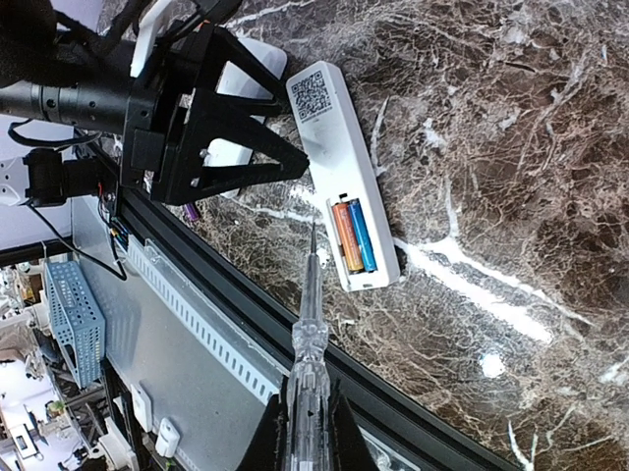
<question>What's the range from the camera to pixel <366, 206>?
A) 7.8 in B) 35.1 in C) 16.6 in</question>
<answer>A</answer>
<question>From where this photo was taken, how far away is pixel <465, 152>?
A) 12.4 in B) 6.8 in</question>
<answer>B</answer>
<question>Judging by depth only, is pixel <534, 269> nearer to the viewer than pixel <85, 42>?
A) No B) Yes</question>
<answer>A</answer>
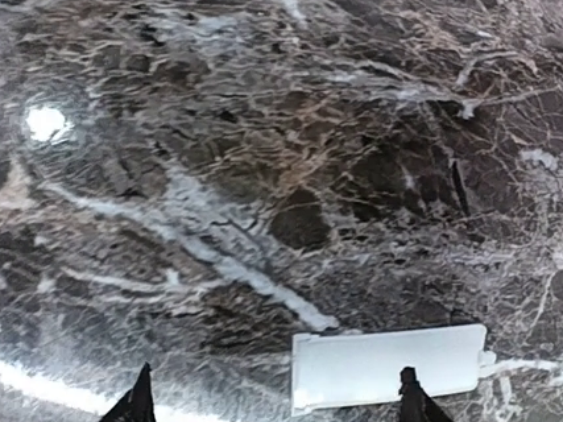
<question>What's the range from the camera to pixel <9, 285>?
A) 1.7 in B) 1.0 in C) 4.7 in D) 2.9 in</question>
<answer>C</answer>
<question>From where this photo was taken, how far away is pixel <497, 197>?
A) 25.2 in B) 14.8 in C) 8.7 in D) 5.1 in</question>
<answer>D</answer>
